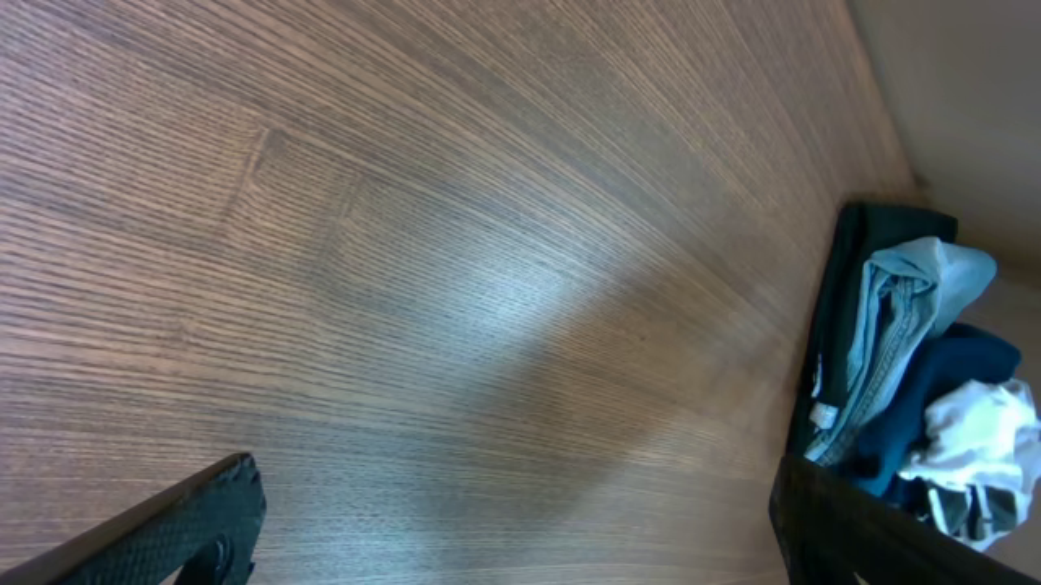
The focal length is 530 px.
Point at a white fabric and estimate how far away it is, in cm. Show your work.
Location: (981, 421)
Edges: (969, 484), (978, 382)
Span in the image = √((978 - 969)² + (484 - 382)²) = 102 px
Physical span ≈ 9.6 cm
Distance from the camera = focal length × physical span / span in the image = 530 × 9.6 / 102 = 49.9 cm
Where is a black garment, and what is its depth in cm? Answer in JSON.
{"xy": [875, 226], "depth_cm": 48.1}
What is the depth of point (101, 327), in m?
0.166
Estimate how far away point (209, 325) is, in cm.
18.5
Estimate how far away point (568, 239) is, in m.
0.283
